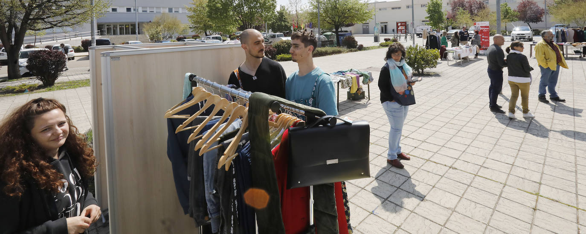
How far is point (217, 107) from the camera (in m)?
2.115
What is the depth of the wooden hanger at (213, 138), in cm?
192.9
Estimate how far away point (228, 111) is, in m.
1.959
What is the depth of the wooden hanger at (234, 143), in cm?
174.5
